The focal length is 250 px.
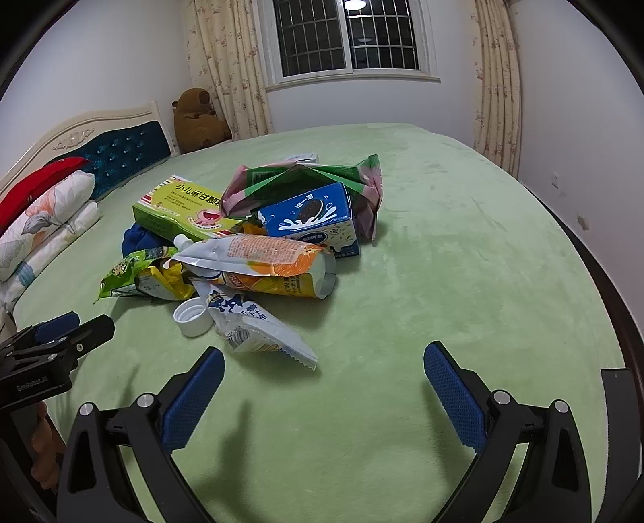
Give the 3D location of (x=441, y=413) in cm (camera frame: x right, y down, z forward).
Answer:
(6.3, 7.2, 10.8)

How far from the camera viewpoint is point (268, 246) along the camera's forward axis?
0.165m

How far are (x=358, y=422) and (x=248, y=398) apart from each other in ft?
0.216

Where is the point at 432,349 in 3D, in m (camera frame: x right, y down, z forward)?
(0.050, 0.032, 0.106)

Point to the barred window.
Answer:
(347, 36)

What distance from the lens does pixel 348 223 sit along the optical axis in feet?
0.625

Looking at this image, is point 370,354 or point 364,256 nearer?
point 370,354

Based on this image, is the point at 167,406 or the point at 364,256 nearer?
the point at 167,406

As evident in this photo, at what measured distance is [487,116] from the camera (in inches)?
54.61

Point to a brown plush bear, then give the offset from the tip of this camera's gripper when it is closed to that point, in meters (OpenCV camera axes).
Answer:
(199, 120), offset (-1.123, -1.470, 1.556)

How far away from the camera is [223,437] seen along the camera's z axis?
0.112 m

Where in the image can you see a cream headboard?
[86,133]

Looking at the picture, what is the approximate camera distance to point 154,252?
0.213 m

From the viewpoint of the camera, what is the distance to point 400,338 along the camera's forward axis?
152mm

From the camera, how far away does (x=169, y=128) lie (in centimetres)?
159.6

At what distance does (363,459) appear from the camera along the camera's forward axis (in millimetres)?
98

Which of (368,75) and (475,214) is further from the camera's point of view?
(368,75)

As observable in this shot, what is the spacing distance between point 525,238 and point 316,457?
0.301 m

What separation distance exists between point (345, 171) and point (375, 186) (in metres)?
0.033

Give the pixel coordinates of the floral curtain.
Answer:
[226,64]

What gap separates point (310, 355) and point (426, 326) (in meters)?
0.080
